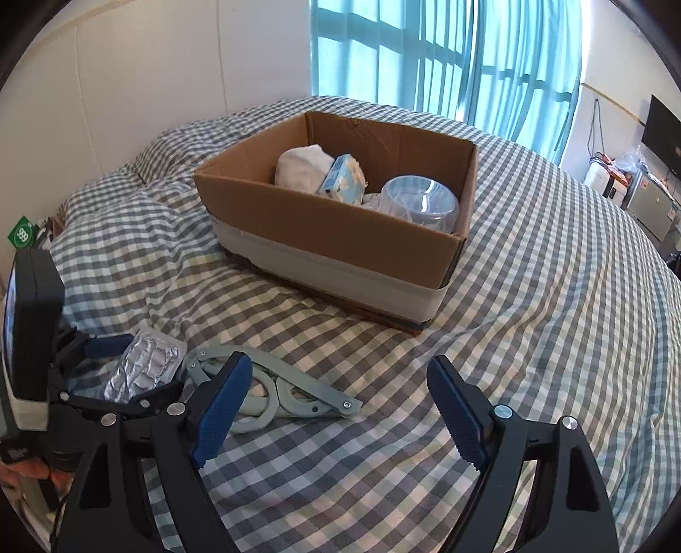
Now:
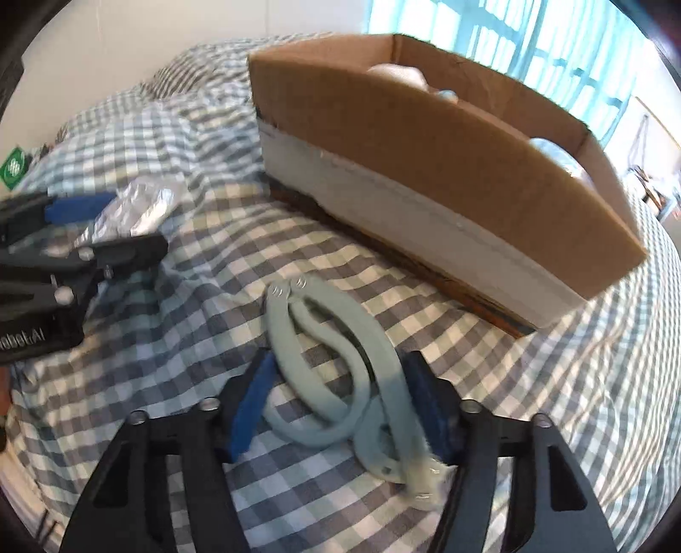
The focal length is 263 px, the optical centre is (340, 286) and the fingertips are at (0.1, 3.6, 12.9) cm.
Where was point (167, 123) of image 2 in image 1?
[152, 209]
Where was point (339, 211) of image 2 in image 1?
[266, 267]
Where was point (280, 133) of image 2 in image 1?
[221, 222]
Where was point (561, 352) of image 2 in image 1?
[456, 339]
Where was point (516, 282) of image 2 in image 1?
[391, 294]
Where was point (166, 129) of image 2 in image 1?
[152, 214]
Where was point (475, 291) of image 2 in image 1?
[365, 305]
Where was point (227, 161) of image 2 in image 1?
[197, 237]
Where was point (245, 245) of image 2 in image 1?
[209, 295]
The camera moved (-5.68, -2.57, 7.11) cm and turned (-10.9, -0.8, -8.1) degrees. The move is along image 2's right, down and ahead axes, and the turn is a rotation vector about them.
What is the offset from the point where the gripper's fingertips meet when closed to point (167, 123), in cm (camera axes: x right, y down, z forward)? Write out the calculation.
In image 1: (152, 209)
Lens distortion: too large to triangulate
Estimated depth ≈ 17.8 cm
Right of the camera ≈ -17.0 cm
Down from the camera ≈ -15.9 cm
From the fingertips = (right, down, depth) - fingertips = (-17.0, -15.9, 17.8) - (0.1, 3.6, 12.9) = (-17.1, -19.5, 4.9) cm
Would the fingertips close on that exact spot? no
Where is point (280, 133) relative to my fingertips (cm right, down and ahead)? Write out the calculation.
In image 1: (221, 222)
Lens distortion: too large to triangulate
Estimated depth ≈ 12.2 cm
Right of the camera ≈ -3.2 cm
Down from the camera ≈ -8.2 cm
From the fingertips = (right, down, depth) - fingertips = (-3.2, -8.2, 12.2) - (0.1, 3.6, 12.9) = (-3.3, -11.8, -0.7) cm
Would the fingertips close on that exact spot? no
